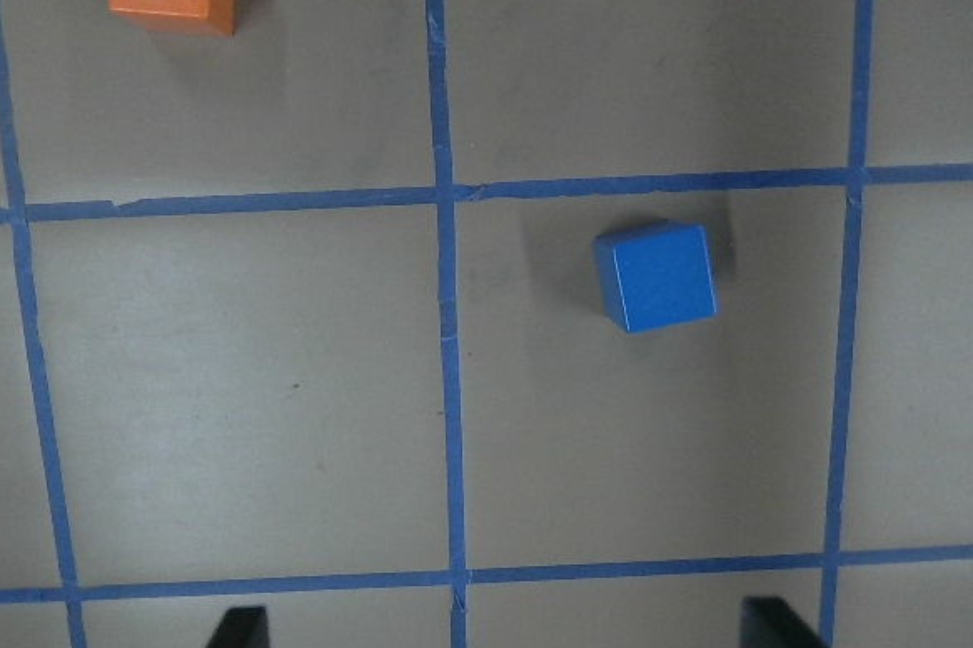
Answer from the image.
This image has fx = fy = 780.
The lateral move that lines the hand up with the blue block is 0.100m right.
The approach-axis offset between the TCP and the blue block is 0.257m.
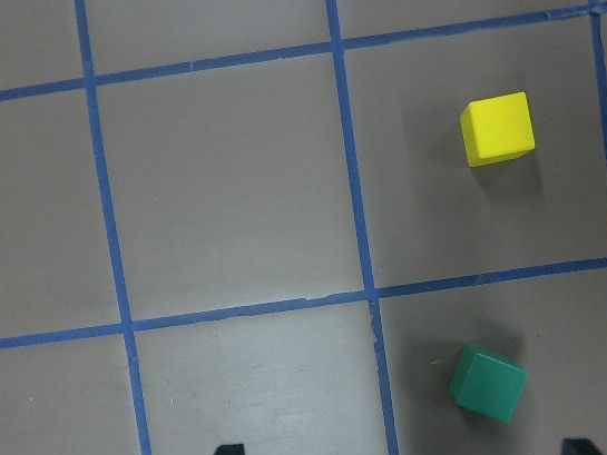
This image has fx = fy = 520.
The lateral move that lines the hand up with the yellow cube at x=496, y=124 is 0.101m right.
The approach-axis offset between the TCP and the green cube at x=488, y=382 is 0.279m.
